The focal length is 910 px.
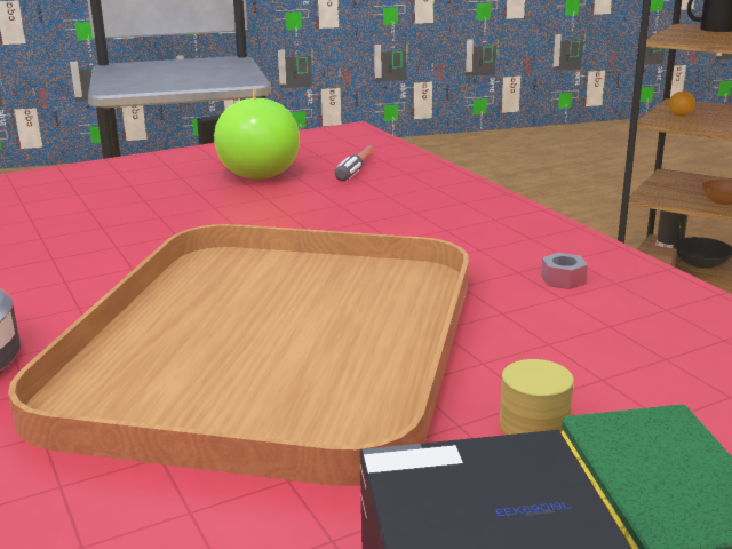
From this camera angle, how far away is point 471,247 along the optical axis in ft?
2.119

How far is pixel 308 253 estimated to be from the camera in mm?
632

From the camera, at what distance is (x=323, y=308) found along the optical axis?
1.813ft

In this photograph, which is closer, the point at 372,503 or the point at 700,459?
the point at 372,503

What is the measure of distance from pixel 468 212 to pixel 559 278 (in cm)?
15.0

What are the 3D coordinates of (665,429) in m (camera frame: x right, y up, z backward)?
(0.129, -0.067, -0.390)

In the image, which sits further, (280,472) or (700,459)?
(280,472)

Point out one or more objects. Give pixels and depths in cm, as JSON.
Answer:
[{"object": "nut", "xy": [564, 270], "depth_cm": 57.5}, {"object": "tray", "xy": [254, 353], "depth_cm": 50.1}, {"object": "screwdriver", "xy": [352, 165], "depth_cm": 79.1}, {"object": "cylinder", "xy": [534, 396], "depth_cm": 41.2}]

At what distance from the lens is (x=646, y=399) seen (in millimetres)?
458

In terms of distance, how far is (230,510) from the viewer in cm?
38.3

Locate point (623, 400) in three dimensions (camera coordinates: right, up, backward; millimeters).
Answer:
(130, -64, -457)

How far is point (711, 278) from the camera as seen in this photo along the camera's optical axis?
222.6cm

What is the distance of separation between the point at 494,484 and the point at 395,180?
51.5 centimetres

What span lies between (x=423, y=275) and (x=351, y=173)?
0.213 metres

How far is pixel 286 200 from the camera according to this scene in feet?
2.440

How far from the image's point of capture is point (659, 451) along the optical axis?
375mm

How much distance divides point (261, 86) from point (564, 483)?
2027 millimetres
